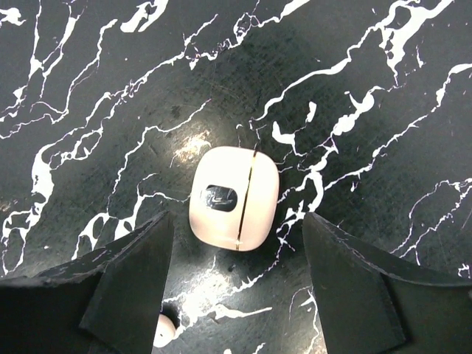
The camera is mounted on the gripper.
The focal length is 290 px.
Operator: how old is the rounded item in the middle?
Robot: Can't tell from a photo.
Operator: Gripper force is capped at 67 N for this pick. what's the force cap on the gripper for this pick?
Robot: 67 N
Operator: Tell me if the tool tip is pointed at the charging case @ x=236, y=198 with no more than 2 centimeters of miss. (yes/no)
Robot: yes
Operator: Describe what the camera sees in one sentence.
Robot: A small pale, rounded-square case with a dark oval mark and a dark seam sits on a black surface with white marble veins, with dark gripper fingers at the bottom corners and a small pale object partly visible near the left one.
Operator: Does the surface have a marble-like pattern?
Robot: Yes, it has a veined marble look.
